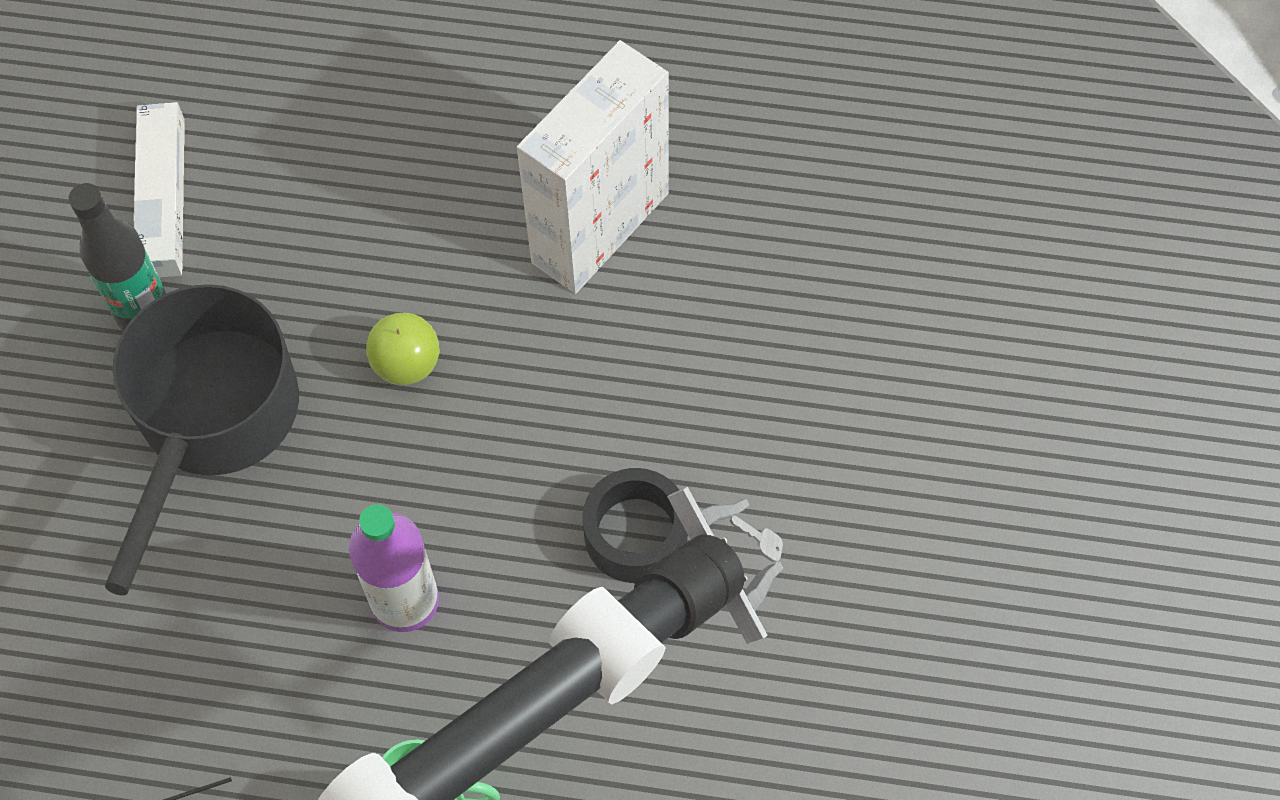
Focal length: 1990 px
Prompt: I want to know how far point x=84, y=710 is from the box seen at x=160, y=185. (in feet) Return JSON.
Response: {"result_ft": 1.9}

Prompt: I want to know how far the bottle seen at x=114, y=256 is from the key seen at x=764, y=538. (in feet) Return JSON.
Response: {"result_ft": 2.4}

Prompt: I want to know how far point x=178, y=261 is from point x=166, y=178. (in feet) Return JSON.
Response: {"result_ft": 0.3}

Prompt: I want to know how far point x=430, y=722 is from the pot seen at x=200, y=389. (in feet) Return JSON.
Response: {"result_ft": 1.4}

Prompt: I want to know how far point x=935, y=766 is from point x=631, y=482. (in feet) Return JSON.
Response: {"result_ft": 1.3}

Prompt: Looking at this photo, what's the depth of the pot seen at x=200, y=389 in feet? Return JSON.
Response: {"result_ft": 6.7}

Prompt: closer one? the key seen at x=764, y=538 / the box seen at x=160, y=185
Return JSON.
Response: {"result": "key"}

